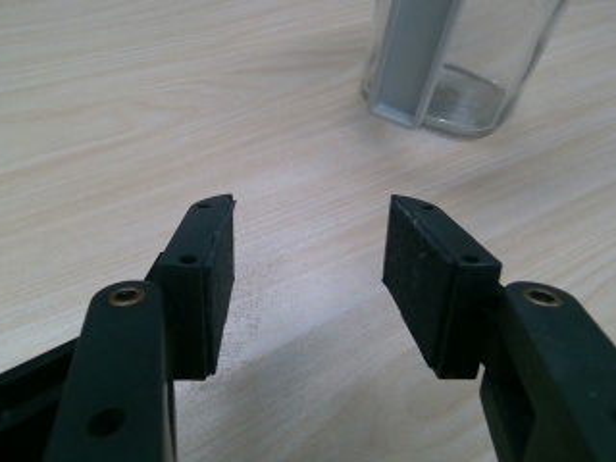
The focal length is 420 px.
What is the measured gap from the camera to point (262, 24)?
0.877 ft

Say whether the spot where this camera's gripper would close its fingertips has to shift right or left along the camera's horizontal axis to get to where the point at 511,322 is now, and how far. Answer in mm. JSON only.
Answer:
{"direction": "right", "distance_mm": 30}

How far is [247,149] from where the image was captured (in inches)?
7.33

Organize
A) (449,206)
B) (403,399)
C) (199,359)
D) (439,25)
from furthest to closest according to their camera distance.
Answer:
(449,206) > (439,25) > (403,399) > (199,359)

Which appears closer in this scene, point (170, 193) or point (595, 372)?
point (595, 372)

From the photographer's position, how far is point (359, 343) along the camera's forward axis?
0.130 metres

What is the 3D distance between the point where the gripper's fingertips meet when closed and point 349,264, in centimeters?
4.0

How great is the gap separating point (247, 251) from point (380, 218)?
0.053m

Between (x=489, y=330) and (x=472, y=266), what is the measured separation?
12 mm

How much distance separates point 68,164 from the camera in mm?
172

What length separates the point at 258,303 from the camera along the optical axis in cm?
13.6

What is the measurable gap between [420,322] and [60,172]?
0.156m

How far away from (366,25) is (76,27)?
18.4cm

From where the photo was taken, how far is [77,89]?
209 mm

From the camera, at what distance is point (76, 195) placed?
6.36 inches

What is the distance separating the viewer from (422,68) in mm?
161

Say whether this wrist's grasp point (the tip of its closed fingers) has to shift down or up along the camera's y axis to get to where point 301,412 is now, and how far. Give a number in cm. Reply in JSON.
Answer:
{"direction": "down", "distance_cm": 4.8}

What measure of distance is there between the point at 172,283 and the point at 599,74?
278 millimetres

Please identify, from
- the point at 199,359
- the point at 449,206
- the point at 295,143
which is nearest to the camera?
the point at 199,359

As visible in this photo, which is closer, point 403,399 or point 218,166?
point 403,399

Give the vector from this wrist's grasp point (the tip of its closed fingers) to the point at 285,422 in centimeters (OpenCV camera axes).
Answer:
(-1.0, 5.0, 0.1)

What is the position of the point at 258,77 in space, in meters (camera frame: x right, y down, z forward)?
(-0.027, -0.083, 0.224)

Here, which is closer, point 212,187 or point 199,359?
point 199,359

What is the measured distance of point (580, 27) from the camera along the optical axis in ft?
0.950

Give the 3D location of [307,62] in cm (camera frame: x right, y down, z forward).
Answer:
(-0.1, -9.6, 23.8)

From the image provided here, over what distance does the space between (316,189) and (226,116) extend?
0.064 m

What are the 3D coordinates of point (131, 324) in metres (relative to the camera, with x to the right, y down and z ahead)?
(-0.028, 0.015, 0.064)
